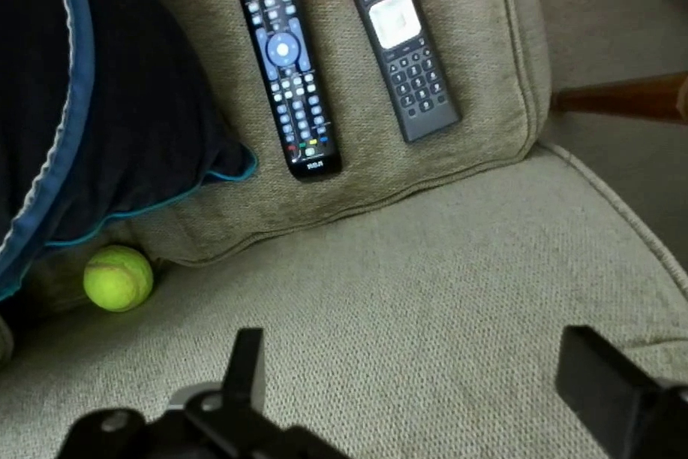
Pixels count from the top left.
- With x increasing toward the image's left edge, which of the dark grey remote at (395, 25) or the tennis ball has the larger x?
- The tennis ball
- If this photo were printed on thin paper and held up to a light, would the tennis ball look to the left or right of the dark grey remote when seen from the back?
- Right
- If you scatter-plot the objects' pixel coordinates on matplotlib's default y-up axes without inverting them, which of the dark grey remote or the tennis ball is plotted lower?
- The dark grey remote
